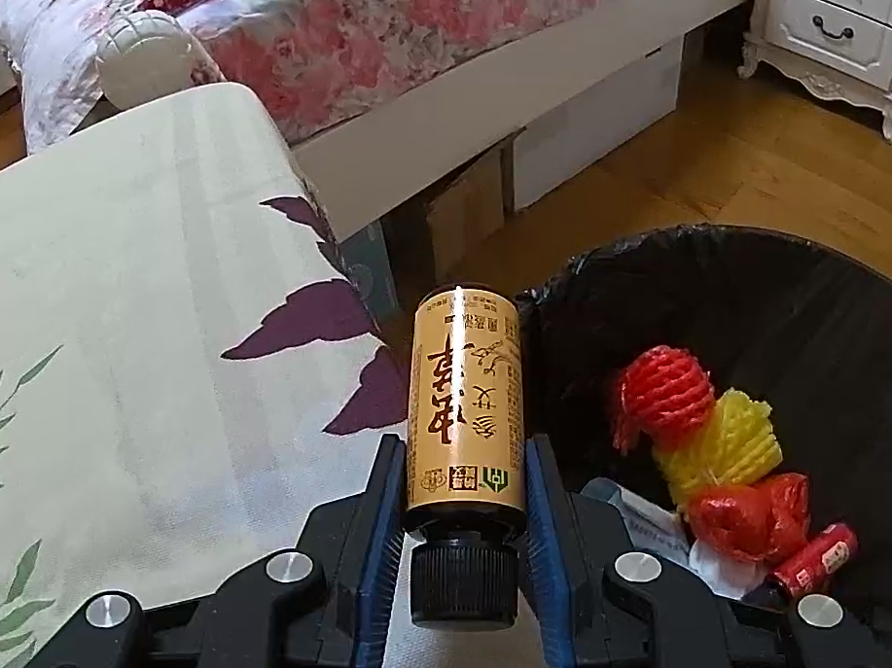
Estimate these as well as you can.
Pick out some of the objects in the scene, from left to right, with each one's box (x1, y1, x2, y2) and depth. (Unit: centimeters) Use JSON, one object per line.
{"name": "red plastic wrapper", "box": [610, 345, 716, 454], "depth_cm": 28.0}
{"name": "yellow foam fruit net", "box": [654, 389, 783, 509], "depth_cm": 28.4}
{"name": "red plastic wrapper", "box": [685, 474, 810, 563], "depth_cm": 25.3}
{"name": "red battery", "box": [770, 522, 858, 601], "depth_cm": 23.9}

